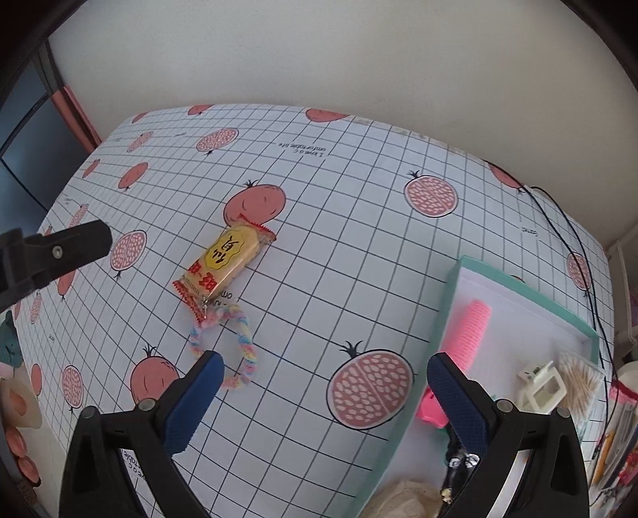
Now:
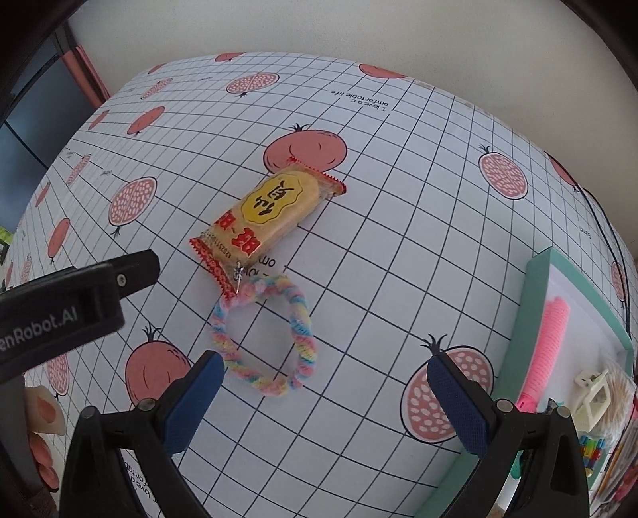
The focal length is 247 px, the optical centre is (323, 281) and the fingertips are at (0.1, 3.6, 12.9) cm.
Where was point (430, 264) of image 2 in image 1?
[347, 286]
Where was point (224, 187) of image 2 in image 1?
[196, 239]
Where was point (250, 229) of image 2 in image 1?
[210, 273]
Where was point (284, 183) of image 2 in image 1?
[232, 238]
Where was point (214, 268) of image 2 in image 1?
[190, 301]
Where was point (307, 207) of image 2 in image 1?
[250, 254]
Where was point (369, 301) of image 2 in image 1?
[297, 319]
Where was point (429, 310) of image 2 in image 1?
[346, 322]
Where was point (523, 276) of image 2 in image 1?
[443, 285]
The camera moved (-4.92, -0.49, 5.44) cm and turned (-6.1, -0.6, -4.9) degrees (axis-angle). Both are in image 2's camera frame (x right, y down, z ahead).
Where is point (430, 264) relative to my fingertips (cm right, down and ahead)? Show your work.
Match in image 1: (347, 286)
Lens distortion: too large to triangulate
Estimated depth ≈ 15.6 cm
Right of the camera ≈ 7.2 cm
Down from the camera ≈ -1.1 cm
Offset = (right, down, depth) − fingertips = (7.2, -1.1, 15.6) − (0.1, 3.6, 12.9) = (7.1, -4.7, 2.7) cm
Would closing now pinch that exact spot? no
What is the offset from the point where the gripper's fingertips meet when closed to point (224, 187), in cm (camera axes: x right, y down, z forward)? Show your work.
Match in image 1: (196, 239)
Lens distortion: too large to triangulate
Estimated depth ≈ 18.1 cm
Right of the camera ≈ -8.1 cm
Down from the camera ≈ -7.7 cm
Offset = (right, down, depth) − fingertips = (-8.1, -7.7, 18.1) − (0.1, 3.6, 12.9) = (-8.2, -11.3, 5.2) cm
Would closing now pinch that exact spot? no
